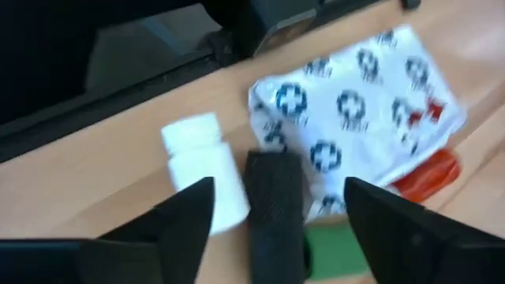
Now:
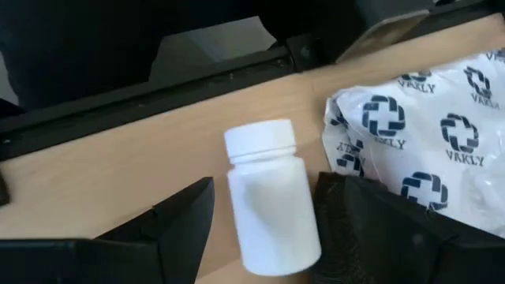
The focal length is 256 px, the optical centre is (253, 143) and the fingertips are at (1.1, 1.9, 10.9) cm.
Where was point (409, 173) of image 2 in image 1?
[314, 143]
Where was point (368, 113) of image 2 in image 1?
[280, 98]
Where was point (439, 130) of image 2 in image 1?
[335, 106]
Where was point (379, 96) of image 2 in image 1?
[287, 84]
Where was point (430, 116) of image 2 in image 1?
[327, 95]
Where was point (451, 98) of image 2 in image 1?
[344, 79]
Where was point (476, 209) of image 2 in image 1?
[362, 162]
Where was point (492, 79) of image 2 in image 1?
[379, 58]
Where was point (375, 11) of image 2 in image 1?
[270, 17]
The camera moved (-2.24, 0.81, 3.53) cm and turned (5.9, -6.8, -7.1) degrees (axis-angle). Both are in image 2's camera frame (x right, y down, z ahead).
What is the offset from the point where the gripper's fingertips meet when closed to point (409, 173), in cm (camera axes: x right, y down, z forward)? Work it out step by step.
Match in image 1: (314, 143)
Lens distortion: small
Without the rotation = (314, 143) rotated by (-5.9, 6.8, 7.1) degrees = (346, 180)
Parallax in x = 346 − 409 = -63 px
Pixels from centre = 346 − 253 = 93 px
Depth = (focal length × move right − pixels from centre × move ahead) / parallax = (256 × (-2.24) − 93 × 3.53) / (-63) = (-573.44 − 328.29) / (-63) = -901.73 / (-63) = 14.3 cm
Right of the camera = (x − centre x) × depth / focal length = (409 − 253) × 14.3 / 256 = 8.7 cm
Down from the camera = (y − centre y) × depth / focal length = (173 − 143) × 14.3 / 256 = 1.7 cm
Offset = (right, down, depth) − fingertips = (8.7, 1.7, 14.3) − (1.1, 1.9, 10.9) = (7.6, -0.2, 3.4) cm
Between the fingers? no
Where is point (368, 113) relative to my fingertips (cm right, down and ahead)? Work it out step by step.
Match in image 1: (280, 98)
Lens distortion: small
Without the rotation = (280, 98) rotated by (-5.9, 6.8, 7.1) degrees = (315, 130)
Parallax in x = 315 − 368 = -53 px
Pixels from centre = 315 − 253 = 62 px
Depth = (focal length × move right − pixels from centre × move ahead) / parallax = (256 × (-2.24) − 62 × 3.53) / (-53) = (-573.44 − 218.86) / (-53) = -792.3 / (-53) = 14.9 cm
Right of the camera = (x − centre x) × depth / focal length = (368 − 253) × 14.9 / 256 = 6.7 cm
Down from the camera = (y − centre y) × depth / focal length = (113 − 143) × 14.9 / 256 = -1.7 cm
Offset = (right, down, depth) − fingertips = (6.7, -1.7, 14.9) − (1.1, 1.9, 10.9) = (5.6, -3.6, 4.0) cm
Between the fingers? no
